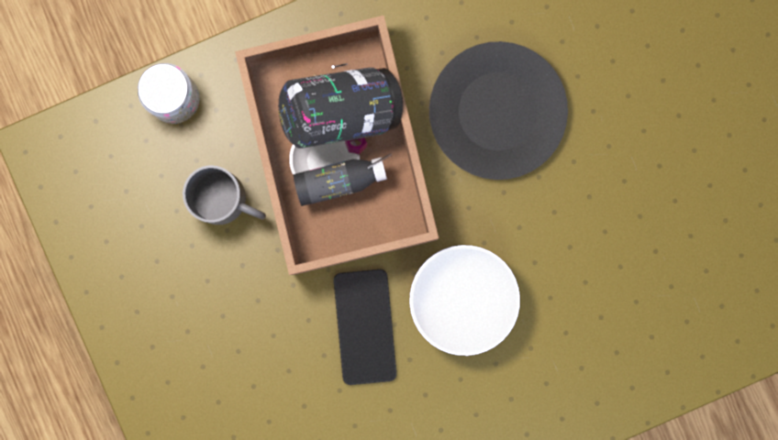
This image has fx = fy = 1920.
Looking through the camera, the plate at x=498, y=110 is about 2.62 meters away.
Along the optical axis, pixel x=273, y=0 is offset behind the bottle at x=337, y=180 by 0.74 meters.
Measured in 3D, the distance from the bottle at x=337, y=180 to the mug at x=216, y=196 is 0.18 meters.
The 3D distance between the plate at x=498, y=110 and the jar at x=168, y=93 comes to 0.45 meters.
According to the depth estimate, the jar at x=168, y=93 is 2.49 meters from the camera.
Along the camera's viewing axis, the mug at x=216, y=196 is 2.61 meters out.
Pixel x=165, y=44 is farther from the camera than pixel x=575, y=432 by 0.66 meters.
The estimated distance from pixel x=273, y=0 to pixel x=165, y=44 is 0.20 meters.
